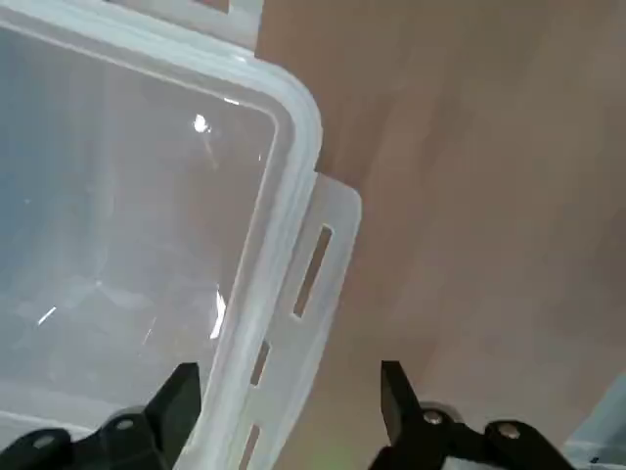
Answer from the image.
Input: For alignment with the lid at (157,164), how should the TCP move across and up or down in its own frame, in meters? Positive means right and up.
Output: [-0.093, 0.091]
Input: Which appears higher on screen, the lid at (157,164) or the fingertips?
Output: the lid at (157,164)
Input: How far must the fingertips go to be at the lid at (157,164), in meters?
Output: 0.163
